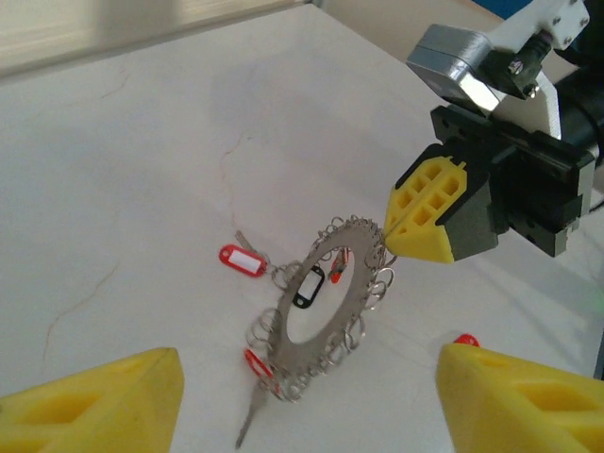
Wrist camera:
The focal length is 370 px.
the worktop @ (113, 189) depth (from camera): 38.2 cm
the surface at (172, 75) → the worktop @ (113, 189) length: 21.9 cm
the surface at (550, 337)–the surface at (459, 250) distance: 28.8 cm
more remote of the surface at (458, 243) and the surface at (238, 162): the surface at (238, 162)
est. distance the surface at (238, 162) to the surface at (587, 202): 34.7 cm
